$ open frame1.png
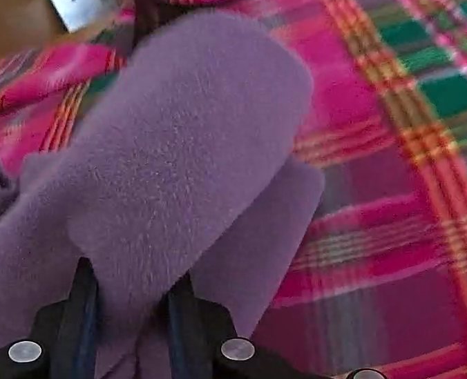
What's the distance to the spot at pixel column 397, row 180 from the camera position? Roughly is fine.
The estimated depth of the spot at pixel column 397, row 180 from the camera is 22 cm.
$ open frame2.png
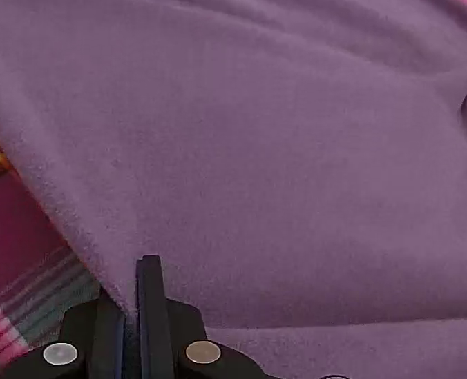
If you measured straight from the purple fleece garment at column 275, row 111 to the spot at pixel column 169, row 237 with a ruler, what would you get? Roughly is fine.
Going straight from the purple fleece garment at column 275, row 111 to the spot at pixel column 169, row 237 covers 8 cm.
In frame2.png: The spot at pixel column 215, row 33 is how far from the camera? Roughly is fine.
Looking through the camera, the spot at pixel column 215, row 33 is about 21 cm away.
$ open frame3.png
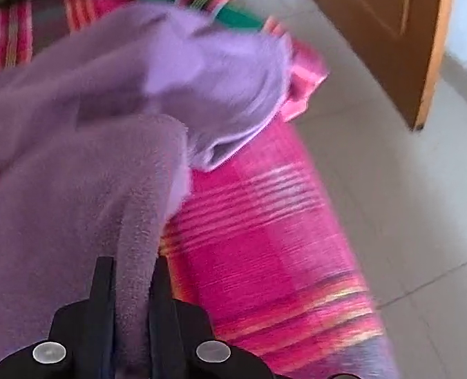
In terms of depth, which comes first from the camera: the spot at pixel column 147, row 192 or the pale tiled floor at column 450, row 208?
Comparing the spot at pixel column 147, row 192 and the pale tiled floor at column 450, row 208, the smaller distance from the camera belongs to the spot at pixel column 147, row 192.
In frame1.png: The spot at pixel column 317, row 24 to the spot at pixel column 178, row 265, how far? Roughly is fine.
The vector from the spot at pixel column 317, row 24 to the spot at pixel column 178, row 265 has a length of 29 cm.
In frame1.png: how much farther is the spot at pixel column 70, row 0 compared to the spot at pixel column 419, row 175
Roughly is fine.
Subtracting the depth of the spot at pixel column 419, row 175 from that of the spot at pixel column 70, row 0 gives 100 cm.
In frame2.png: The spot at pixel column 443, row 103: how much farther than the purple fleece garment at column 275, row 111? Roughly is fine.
The depth of the spot at pixel column 443, row 103 exceeds that of the purple fleece garment at column 275, row 111 by 5 cm.
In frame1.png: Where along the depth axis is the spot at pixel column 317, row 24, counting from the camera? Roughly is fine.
Seen from the camera, the spot at pixel column 317, row 24 lies at a depth of 34 cm.
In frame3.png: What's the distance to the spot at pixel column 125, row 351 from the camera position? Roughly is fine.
The spot at pixel column 125, row 351 lies at roughly 9 cm from the camera.
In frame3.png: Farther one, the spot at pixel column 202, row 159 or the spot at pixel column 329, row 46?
Of the spot at pixel column 202, row 159 and the spot at pixel column 329, row 46, the one farther from the camera is the spot at pixel column 329, row 46.
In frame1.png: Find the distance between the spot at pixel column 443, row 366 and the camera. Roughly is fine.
The spot at pixel column 443, row 366 has a depth from the camera of 15 cm.
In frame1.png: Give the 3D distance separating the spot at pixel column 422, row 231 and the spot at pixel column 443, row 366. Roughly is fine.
The estimated distance from the spot at pixel column 443, row 366 to the spot at pixel column 422, row 231 is 7 cm.
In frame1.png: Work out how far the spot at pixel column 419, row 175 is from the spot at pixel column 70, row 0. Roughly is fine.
Straight-line distance, the spot at pixel column 419, row 175 to the spot at pixel column 70, row 0: 132 cm.
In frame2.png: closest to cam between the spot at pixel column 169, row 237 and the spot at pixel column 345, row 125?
Of the spot at pixel column 169, row 237 and the spot at pixel column 345, row 125, the one in front from the camera's view is the spot at pixel column 169, row 237.
